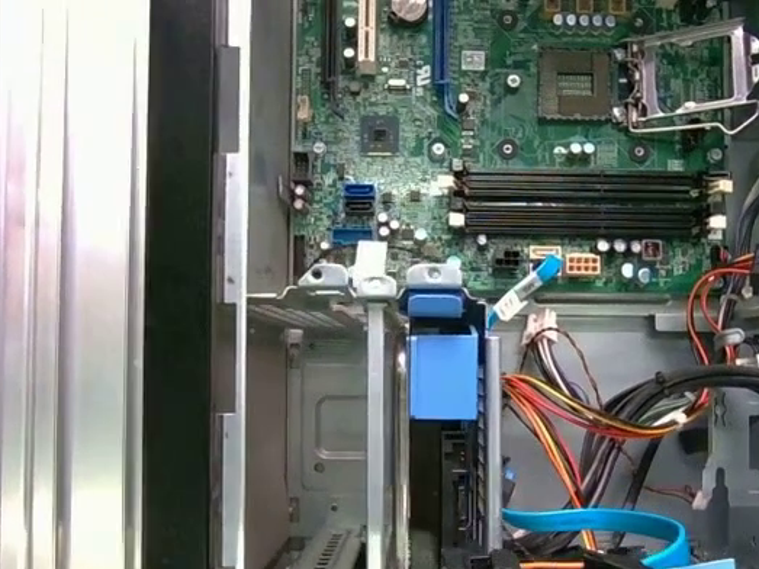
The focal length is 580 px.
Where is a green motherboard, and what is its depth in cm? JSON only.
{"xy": [497, 87], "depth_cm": 32.6}
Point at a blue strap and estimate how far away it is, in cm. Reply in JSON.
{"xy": [652, 526], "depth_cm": 19.7}
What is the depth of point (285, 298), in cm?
18.6
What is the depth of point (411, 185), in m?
0.323
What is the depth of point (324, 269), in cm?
17.8
